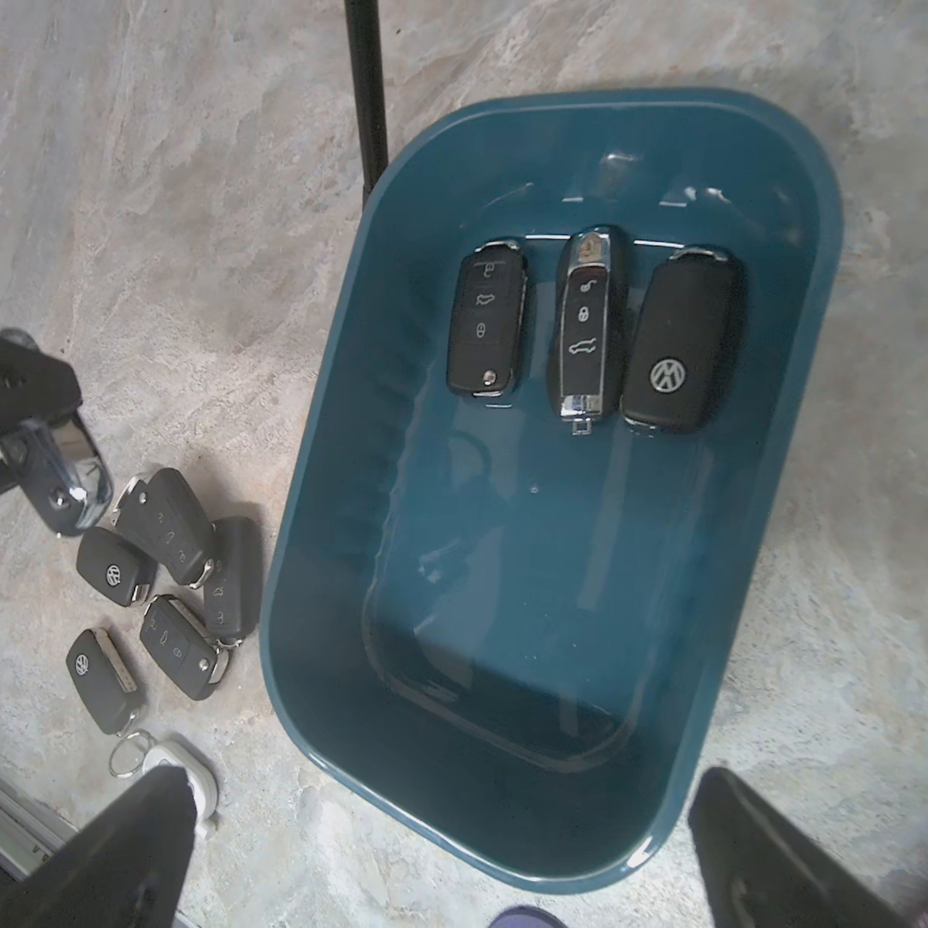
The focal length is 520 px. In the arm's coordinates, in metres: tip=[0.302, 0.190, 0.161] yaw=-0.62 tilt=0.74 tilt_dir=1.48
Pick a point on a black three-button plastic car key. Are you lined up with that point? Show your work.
Black three-button plastic car key: pixel (162, 520)
Going straight down, the gripper lands at: (582, 661)
Error right in the image ≈ -0.240 m
Error up in the image ≈ 0.064 m
Image right, in the arm's axes = (cos(yaw), sin(yaw)) = (cos(-0.62), sin(-0.62)) = (0.814, -0.581)
Image up, in the arm's axes = (-sin(yaw), cos(yaw)) = (0.581, 0.814)
Move = error right × image right + error up × image up = -0.240 × (0.814, -0.581) + 0.064 × (0.581, 0.814) = (-0.158, 0.192) m
New position = tip + move = (0.302, 0.190) + (-0.158, 0.192) = (0.144, 0.382) m
Distance to move = √((-0.158)² + 0.192²) = 0.249 m
Lined up (within 0.02 m)? 0.249 ≥ 0.02, so no
